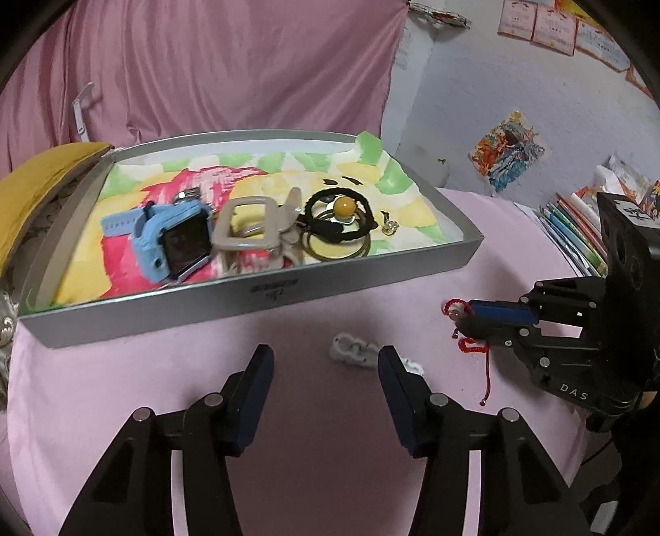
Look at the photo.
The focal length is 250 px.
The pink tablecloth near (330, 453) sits 10.0 centimetres from the camera.
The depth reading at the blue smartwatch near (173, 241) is 11.7 centimetres.
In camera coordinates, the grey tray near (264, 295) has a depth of 12.8 centimetres.
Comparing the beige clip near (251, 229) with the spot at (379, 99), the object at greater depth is the spot at (379, 99).
